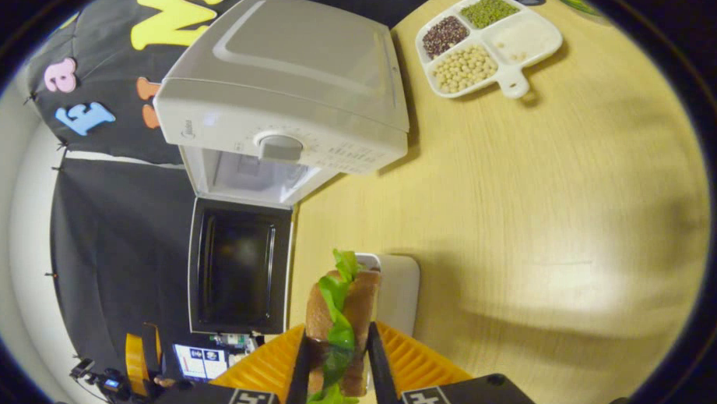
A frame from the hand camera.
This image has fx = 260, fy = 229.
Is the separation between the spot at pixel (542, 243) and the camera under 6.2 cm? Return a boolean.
False

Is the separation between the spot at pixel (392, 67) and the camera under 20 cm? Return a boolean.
False

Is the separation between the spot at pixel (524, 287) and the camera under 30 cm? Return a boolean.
True

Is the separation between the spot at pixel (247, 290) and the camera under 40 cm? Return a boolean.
False

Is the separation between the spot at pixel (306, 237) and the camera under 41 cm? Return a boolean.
False

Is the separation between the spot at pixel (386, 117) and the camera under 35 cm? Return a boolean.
True

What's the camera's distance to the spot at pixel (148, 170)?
The spot at pixel (148, 170) sits about 80 cm away.

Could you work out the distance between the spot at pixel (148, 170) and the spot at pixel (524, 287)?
Best guess: 124 cm.

